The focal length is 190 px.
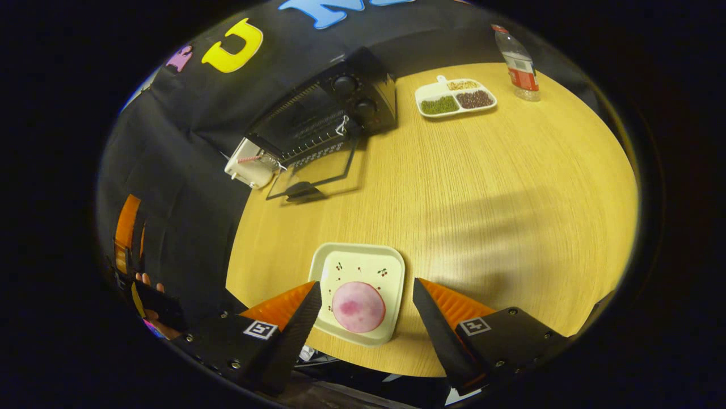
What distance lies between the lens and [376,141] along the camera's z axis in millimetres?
324

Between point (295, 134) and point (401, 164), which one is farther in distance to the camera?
point (295, 134)

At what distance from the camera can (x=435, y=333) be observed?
7.8 centimetres

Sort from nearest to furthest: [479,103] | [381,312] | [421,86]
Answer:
[381,312] < [479,103] < [421,86]

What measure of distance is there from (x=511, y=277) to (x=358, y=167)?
11.74 inches

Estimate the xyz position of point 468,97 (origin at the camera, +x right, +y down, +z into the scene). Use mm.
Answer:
(188, -228, 229)

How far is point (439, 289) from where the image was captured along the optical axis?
0.115 meters

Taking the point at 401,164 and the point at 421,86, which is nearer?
the point at 401,164

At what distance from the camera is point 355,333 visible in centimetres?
17.7

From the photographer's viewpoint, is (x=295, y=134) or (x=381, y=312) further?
(x=295, y=134)

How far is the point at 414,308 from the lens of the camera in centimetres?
16.4

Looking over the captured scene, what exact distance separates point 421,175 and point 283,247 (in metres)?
0.299

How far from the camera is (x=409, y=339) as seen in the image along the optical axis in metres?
0.145

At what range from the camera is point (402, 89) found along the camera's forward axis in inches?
14.78

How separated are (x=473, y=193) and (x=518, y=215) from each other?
6.3 centimetres

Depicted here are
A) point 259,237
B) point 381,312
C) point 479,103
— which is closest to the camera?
point 381,312

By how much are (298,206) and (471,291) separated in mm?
349

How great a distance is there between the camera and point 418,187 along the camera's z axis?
0.763 feet

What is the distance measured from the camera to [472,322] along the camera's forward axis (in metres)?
0.062

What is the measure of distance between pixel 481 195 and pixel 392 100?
272 mm

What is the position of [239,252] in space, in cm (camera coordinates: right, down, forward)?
(-39.9, 15.8, 46.6)

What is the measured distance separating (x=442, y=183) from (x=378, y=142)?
0.545 feet

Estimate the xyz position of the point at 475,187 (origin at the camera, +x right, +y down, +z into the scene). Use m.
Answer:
(0.134, -0.030, 0.188)
